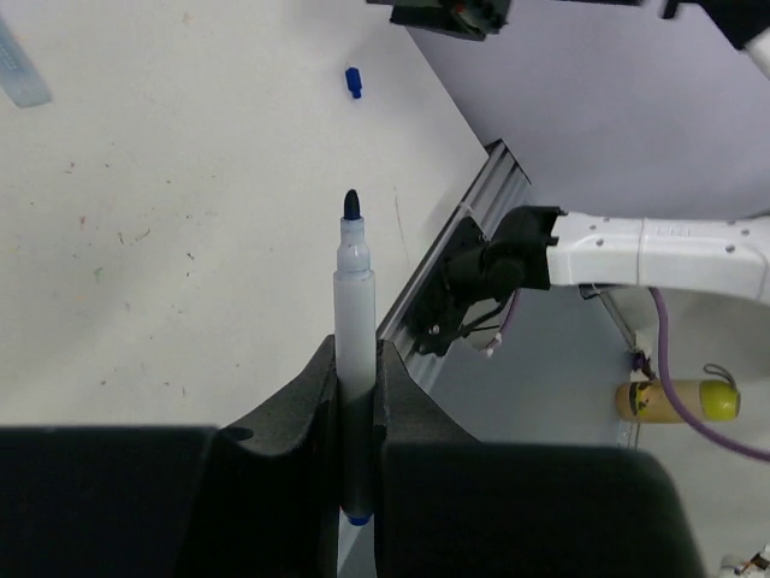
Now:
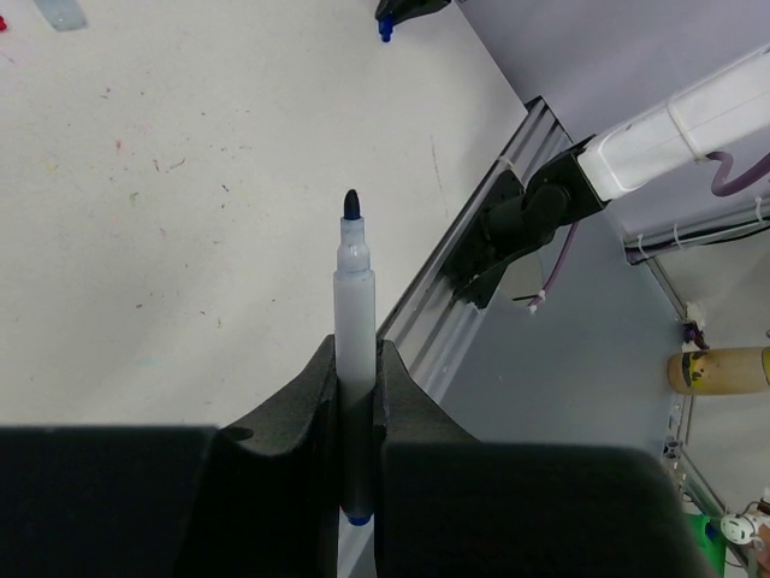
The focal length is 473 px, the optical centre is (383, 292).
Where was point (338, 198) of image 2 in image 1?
[303, 257]
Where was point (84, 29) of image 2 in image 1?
[48, 104]
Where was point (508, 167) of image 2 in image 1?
[468, 214]
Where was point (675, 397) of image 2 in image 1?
[623, 425]
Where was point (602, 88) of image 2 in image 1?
[558, 136]
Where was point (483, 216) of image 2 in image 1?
[443, 266]
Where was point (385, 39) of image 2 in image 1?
[355, 95]
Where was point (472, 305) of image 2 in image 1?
[431, 354]
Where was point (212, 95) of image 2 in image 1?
[178, 162]
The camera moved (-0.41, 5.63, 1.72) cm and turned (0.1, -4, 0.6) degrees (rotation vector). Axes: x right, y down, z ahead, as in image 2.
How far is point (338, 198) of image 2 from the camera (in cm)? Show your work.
Same point in image 1: (303, 257)
Lens distortion: small
With the camera's turn undone = (303, 257) rotated by (-0.1, 4, -0.6) degrees = (336, 259)
Parallax in y = 259 − 198 = 61 px
Pixels from centre = 259 − 292 = -33 px
Depth = (focal length × move down − pixels from centre × move ahead) / parallax = (473 × 5.63 − (-33) × 1.72) / 61 = (2662.99 − (-56.76)) / 61 = 2719.75 / 61 = 44.6 cm
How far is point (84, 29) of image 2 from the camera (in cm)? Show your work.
Same point in image 1: (48, 104)
Lens distortion: small
With the camera's turn undone = (48, 104) rotated by (-0.1, 4, -0.6) degrees = (94, 117)
Parallax in y = 117 − 29 = 88 px
Pixels from centre = 117 − 292 = -175 px
Depth = (focal length × move down − pixels from centre × move ahead) / parallax = (473 × 5.63 − (-175) × 1.72) / 88 = (2662.99 − (-301)) / 88 = 2963.99 / 88 = 33.7 cm
